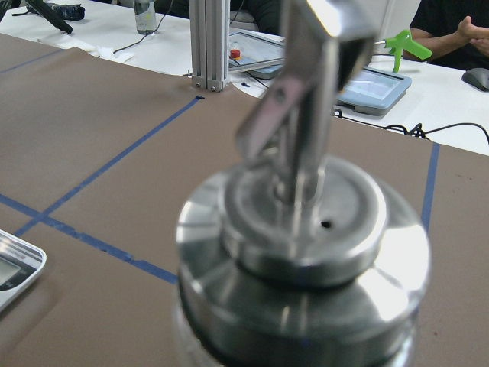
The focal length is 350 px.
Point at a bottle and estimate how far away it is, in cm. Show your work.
Position in the image: (148, 21)
Edges: (135, 17), (154, 16)
Span in pixels = √((154 − 135)² + (17 − 16)²) = 19 px
Real span ≈ 6.5 cm
Depth = focal length × real span / span in pixels = 350 × 6.5 / 19 = 119.7 cm
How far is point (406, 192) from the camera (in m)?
0.460
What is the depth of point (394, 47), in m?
1.003
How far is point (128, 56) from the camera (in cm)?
105.8
